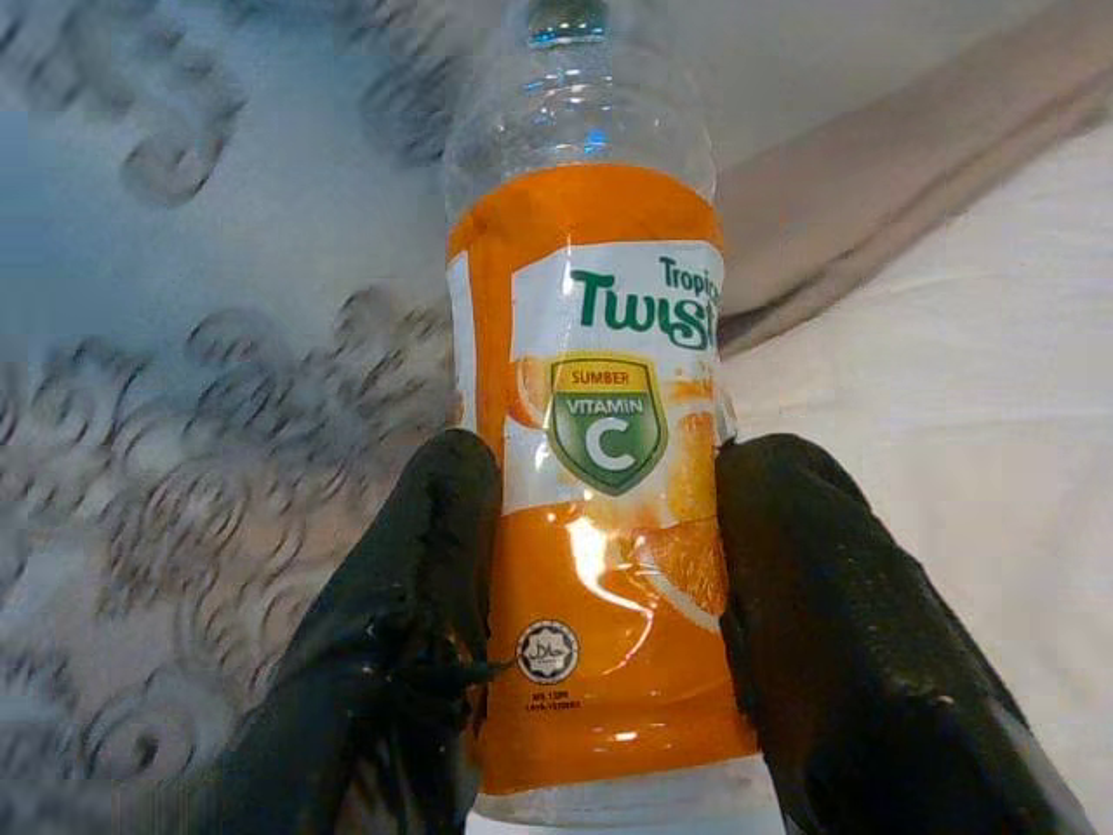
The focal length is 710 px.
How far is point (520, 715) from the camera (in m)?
0.09
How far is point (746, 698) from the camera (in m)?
0.09
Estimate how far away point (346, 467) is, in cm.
28.6
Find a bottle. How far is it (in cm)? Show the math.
Location: (585, 247)
Edge pixels: (463, 425), (727, 411)
Apparent span = sqrt((727 - 463)^2 + (425 - 411)^2) = 264 px
Real span ≈ 4.2 cm
Depth = focal length * real span / apparent span = 710 * 4.2 / 264 = 11.3 cm
